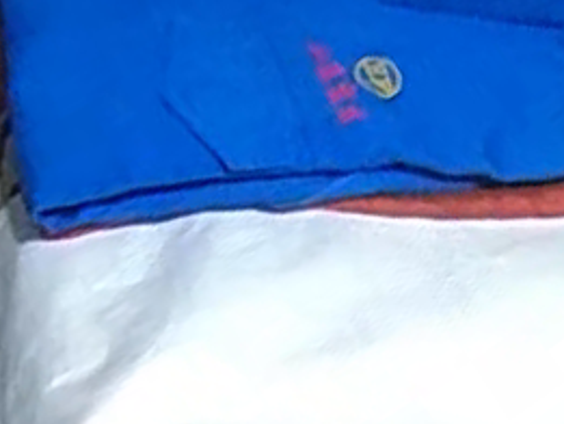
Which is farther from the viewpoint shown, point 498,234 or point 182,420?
point 498,234

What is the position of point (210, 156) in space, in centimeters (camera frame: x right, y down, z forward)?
(-3.1, -2.4, 58.0)

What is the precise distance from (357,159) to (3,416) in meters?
0.192

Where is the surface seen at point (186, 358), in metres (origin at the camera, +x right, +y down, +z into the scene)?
(-0.038, 0.058, 0.529)

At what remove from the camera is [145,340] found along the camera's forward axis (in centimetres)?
53.4

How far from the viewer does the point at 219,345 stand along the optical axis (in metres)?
0.536

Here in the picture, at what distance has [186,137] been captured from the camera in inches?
23.14

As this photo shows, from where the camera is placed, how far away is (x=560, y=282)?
575 millimetres

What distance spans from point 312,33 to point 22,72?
14.5 centimetres

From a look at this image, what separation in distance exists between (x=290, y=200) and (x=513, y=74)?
0.443ft

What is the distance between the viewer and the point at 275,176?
0.588 metres

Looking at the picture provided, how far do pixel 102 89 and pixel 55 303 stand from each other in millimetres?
113

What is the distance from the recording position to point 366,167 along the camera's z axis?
0.598 m

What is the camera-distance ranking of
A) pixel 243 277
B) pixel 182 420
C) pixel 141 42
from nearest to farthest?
pixel 182 420, pixel 243 277, pixel 141 42

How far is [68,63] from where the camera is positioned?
0.634m

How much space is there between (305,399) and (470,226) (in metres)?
0.123

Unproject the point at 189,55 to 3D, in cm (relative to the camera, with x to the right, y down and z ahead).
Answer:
(-4.4, -7.5, 62.8)

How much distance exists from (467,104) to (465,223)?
0.209 ft

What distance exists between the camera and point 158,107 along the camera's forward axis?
23.66 inches

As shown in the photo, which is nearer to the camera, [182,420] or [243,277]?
[182,420]

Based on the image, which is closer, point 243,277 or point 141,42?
point 243,277

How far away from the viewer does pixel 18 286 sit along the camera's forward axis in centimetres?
57.7

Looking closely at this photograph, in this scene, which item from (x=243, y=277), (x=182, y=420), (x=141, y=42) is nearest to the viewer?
(x=182, y=420)
